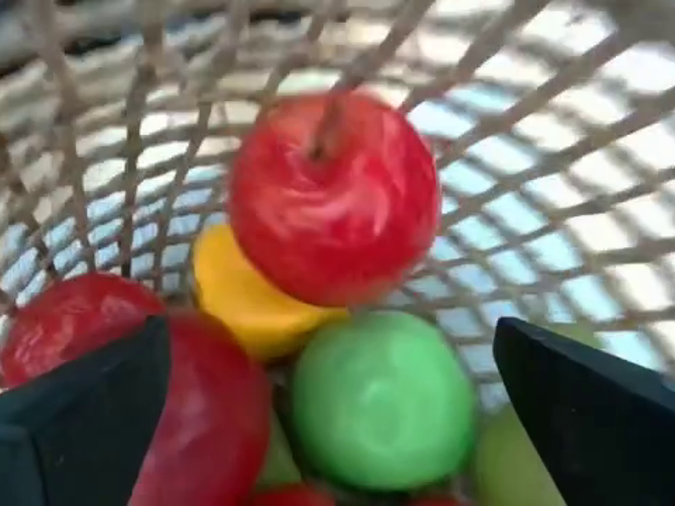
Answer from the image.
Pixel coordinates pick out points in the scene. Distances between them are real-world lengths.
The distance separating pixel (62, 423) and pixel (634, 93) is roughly one hundred fifty-one millimetres.
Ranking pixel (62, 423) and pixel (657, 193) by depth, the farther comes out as pixel (657, 193).
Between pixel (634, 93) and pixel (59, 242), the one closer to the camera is pixel (634, 93).
